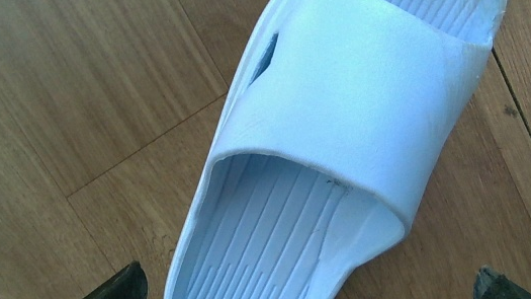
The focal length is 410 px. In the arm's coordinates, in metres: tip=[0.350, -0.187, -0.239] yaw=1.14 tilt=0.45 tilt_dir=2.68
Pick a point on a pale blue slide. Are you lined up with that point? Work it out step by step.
Pale blue slide: pixel (363, 62)
Going straight down, the gripper lands at: (281, 219)
Gap right in the image ~ 0.027 m
Gap up in the image ~ 0.066 m
Image right, in the arm's axes = (cos(yaw), sin(yaw)) = (cos(1.14), sin(1.14)) = (0.418, 0.909)
Image up, in the arm's axes = (-sin(yaw), cos(yaw)) = (-0.909, 0.418)
Move = gap right * image right + gap up * image up = 0.027 * (0.418, 0.909) + 0.066 * (-0.909, 0.418) = (-0.049, 0.052) m
Target = tip + move = (0.350, -0.187) + (-0.049, 0.052) = (0.301, -0.135) m
Distance to move = sqrt((-0.049)**2 + 0.052**2) = 0.071 m
Lined up (within 0.02 m)? 0.071 >= 0.02, so no
